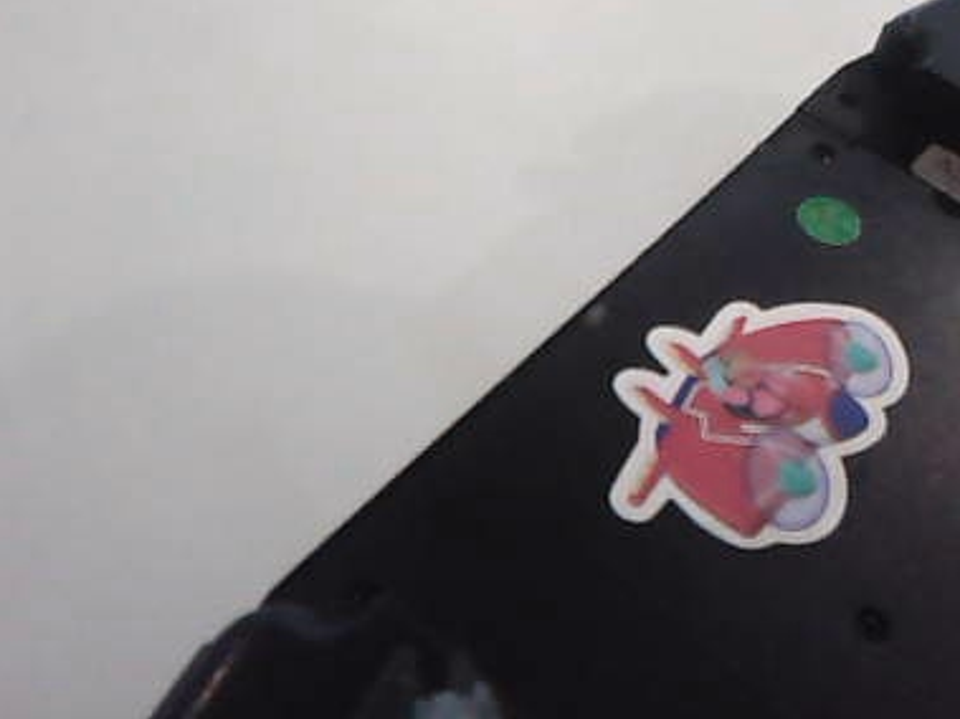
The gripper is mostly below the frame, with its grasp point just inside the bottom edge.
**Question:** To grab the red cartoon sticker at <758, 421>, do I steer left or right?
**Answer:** right

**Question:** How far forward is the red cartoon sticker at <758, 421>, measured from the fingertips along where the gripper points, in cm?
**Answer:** 6.2

